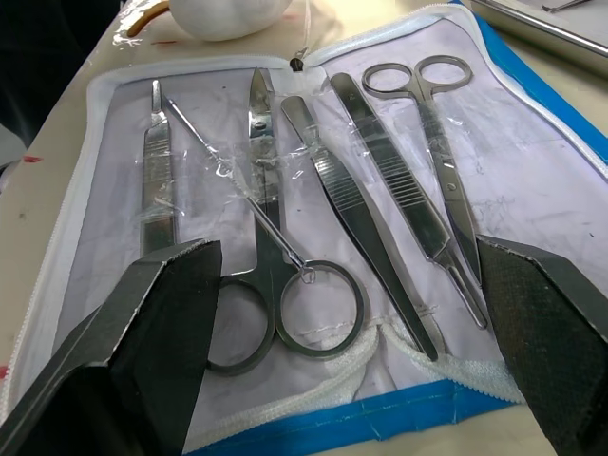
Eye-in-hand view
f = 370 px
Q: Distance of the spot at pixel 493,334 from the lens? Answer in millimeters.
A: 89 millimeters
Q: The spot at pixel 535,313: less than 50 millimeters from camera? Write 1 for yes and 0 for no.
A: 0
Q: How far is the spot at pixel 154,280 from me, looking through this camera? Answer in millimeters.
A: 67 millimeters
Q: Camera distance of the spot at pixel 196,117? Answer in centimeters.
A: 15.3 centimeters
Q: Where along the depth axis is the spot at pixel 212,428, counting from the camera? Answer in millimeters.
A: 80 millimeters
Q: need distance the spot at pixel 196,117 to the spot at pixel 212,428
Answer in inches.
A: 4.6 inches
